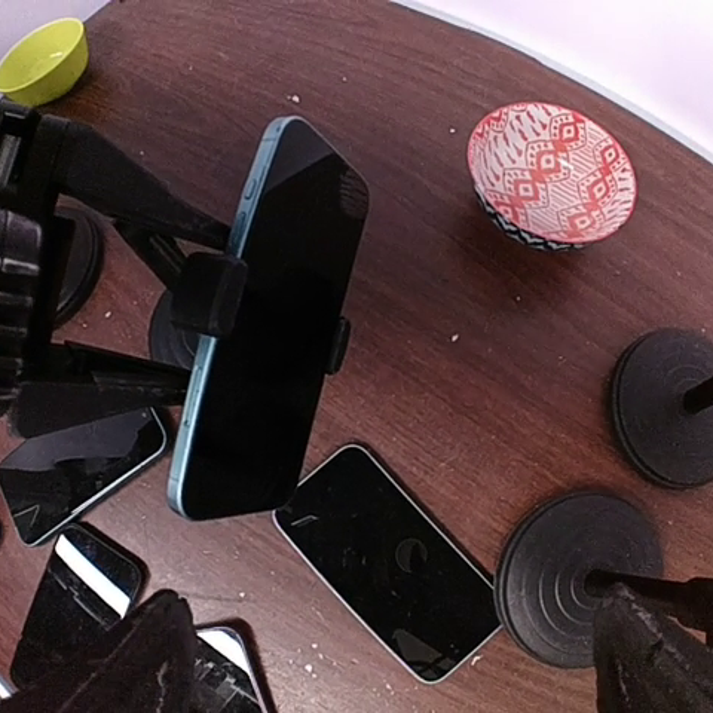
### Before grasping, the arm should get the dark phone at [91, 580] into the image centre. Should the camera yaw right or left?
left

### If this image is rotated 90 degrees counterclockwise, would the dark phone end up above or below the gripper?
below

